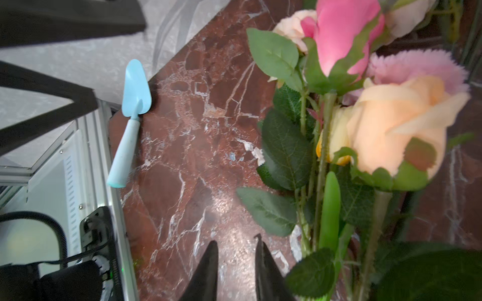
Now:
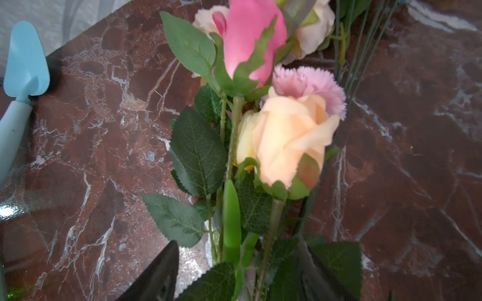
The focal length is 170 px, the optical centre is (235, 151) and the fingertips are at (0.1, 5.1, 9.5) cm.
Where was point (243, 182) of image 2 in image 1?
[339, 176]
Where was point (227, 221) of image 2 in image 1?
[327, 210]
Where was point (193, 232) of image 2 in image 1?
[286, 223]
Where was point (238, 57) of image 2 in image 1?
[335, 55]
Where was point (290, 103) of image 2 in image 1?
[393, 90]
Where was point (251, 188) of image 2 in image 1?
[349, 181]
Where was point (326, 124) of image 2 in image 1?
[445, 104]
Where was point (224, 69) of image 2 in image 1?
[318, 69]
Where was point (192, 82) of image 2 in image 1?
[265, 86]
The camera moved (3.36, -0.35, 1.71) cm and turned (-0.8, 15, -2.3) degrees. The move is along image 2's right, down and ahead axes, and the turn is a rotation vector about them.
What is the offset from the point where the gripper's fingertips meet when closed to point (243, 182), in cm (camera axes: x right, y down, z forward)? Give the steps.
Match in image 1: (339, 176)
Lens distortion: small
With the camera's turn undone = (339, 176) rotated by (0.8, -15, 2.3) degrees = (284, 174)
Parallax in x = 284 − 243 = 41 px
Pixels from centre = 284 − 235 = 49 px
Depth = (focal length × move right − pixels from centre × move ahead) ÷ parallax = (170 × 3.36 − 49 × 1.71) ÷ 41 = (571.2 − 83.79) ÷ 41 = 487.41 ÷ 41 = 11.9 cm
Right of the camera ≈ 0.6 cm
Down from the camera ≈ 2.0 cm
Offset = (right, down, depth) − fingertips = (0.6, 2.0, 11.9) − (0.1, 5.1, 9.5) = (0.5, -3.1, 2.4) cm
Between the fingers? no
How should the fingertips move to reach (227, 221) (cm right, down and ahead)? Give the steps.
Match in image 1: (327, 210)
Lens distortion: small
With the camera's turn undone = (327, 210) rotated by (0.8, -15, 2.3) degrees = (273, 204)
Parallax in x = 273 − 227 = 46 px
Pixels from centre = 273 − 235 = 38 px
Depth = (focal length × move right − pixels from centre × move ahead) ÷ parallax = (170 × 3.36 − 38 × 1.71) ÷ 46 = (571.2 − 64.98) ÷ 46 = 506.22 ÷ 46 = 11.0 cm
Right of the camera ≈ -0.5 cm
Down from the camera ≈ 4.2 cm
Offset = (right, down, depth) − fingertips = (-0.5, 4.2, 11.0) − (0.1, 5.1, 9.5) = (-0.6, -0.9, 1.5) cm
Between the fingers? no
